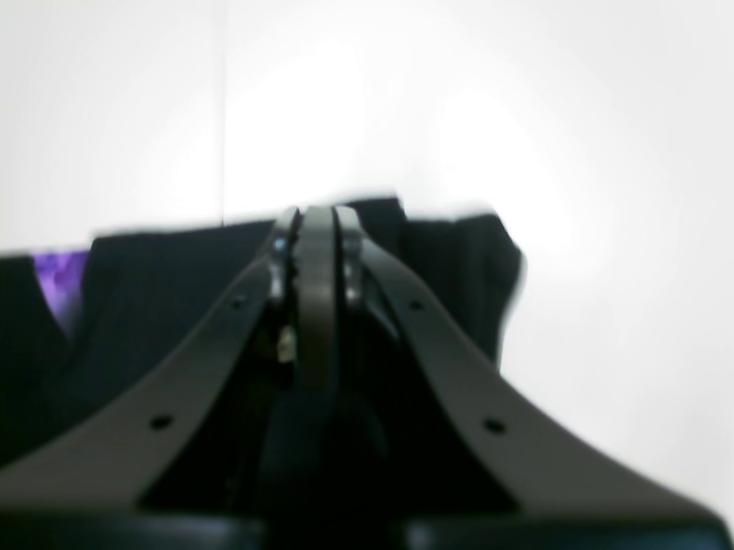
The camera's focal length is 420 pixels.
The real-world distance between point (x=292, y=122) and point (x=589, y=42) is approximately 15 centimetres.
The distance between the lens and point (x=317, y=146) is 23 centimetres.
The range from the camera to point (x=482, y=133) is 22 centimetres.
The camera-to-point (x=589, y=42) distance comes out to 22 centimetres.
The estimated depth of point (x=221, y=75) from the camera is 24 centimetres.
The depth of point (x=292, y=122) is 23 centimetres.
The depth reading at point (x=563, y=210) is 21 centimetres.
